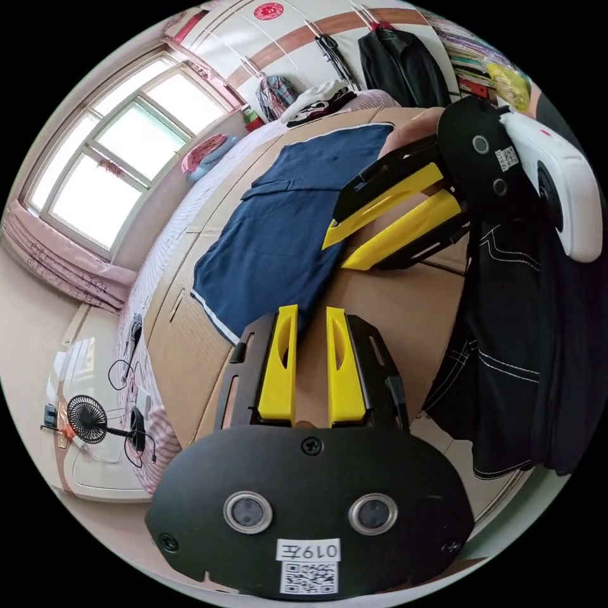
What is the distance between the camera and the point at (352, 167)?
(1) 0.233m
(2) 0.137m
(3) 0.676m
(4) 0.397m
4

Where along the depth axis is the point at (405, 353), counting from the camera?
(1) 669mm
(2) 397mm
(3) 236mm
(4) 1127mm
3

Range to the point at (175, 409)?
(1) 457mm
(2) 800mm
1

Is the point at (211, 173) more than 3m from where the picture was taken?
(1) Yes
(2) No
2

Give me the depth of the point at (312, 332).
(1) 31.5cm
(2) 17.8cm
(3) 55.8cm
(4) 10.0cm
1

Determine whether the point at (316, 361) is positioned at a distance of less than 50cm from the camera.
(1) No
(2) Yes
2

